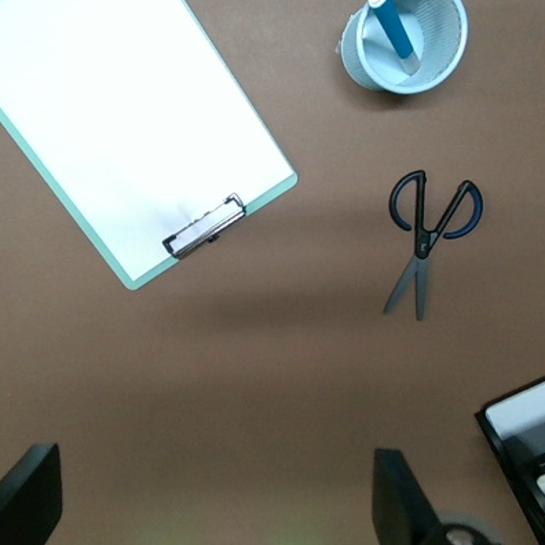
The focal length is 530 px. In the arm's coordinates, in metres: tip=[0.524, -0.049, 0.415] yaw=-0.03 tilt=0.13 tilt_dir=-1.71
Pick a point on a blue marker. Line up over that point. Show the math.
Blue marker: pixel (380, 3)
Where the gripper would land: (248, 228)
Offset right in the picture: about 0.105 m
Offset up in the picture: about 0.195 m
Picture right, in the arm's axes = (cos(yaw), sin(yaw)) = (cos(-0.03), sin(-0.03)) = (1.000, -0.030)
Picture up, in the arm's axes = (-sin(yaw), cos(yaw)) = (0.030, 1.000)
Move = offset right * picture right + offset up * picture up = 0.105 * (1.000, -0.030) + 0.195 * (0.030, 1.000) = (0.111, 0.192) m
New position = tip + move = (0.524, -0.049) + (0.111, 0.192) = (0.635, 0.143) m
Length of the move = sqrt(0.111^2 + 0.192^2) = 0.222 m
Lined up already (within 0.02 m)? 0.222 >= 0.02, so no
